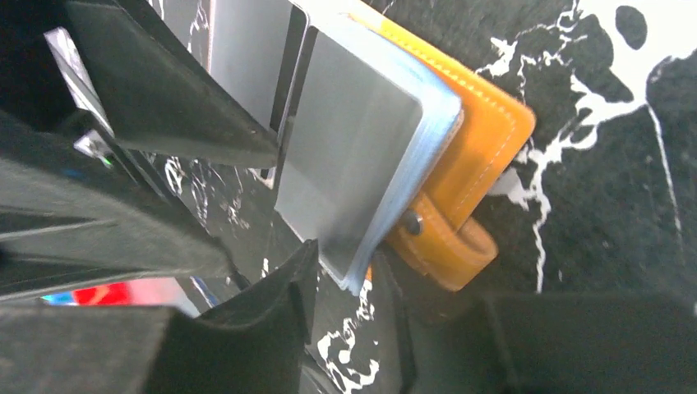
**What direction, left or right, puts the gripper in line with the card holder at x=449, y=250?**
right

